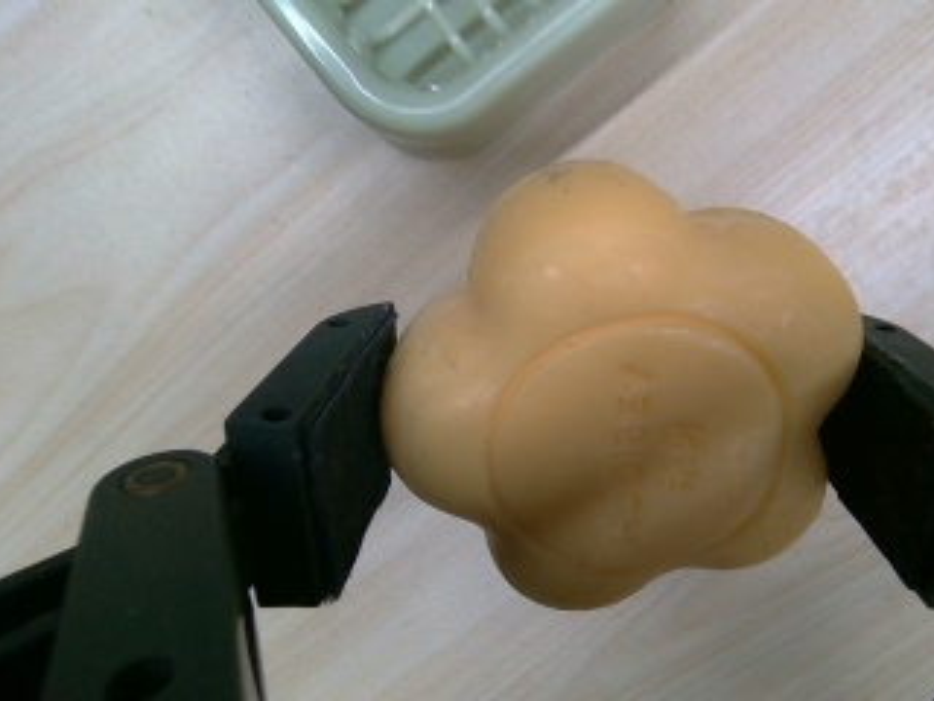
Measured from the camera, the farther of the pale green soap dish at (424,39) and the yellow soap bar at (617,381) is the pale green soap dish.
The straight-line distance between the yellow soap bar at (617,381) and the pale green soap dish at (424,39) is 4 in.
